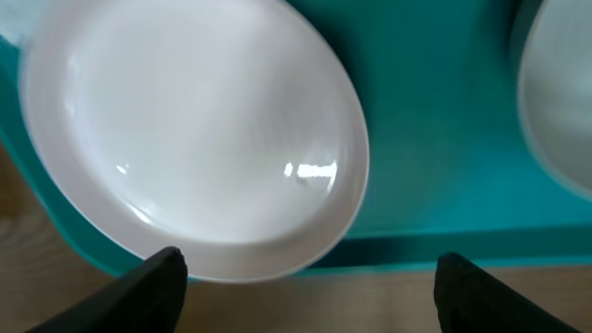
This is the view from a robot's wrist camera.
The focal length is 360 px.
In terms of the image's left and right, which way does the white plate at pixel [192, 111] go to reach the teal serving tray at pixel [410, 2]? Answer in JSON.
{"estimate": "right"}
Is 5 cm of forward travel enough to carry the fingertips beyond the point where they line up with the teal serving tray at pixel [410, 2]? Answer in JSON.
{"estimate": false}
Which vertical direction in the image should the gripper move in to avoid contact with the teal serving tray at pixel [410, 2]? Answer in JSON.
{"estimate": "down"}
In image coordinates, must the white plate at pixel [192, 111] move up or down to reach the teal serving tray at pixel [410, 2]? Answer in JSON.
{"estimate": "up"}
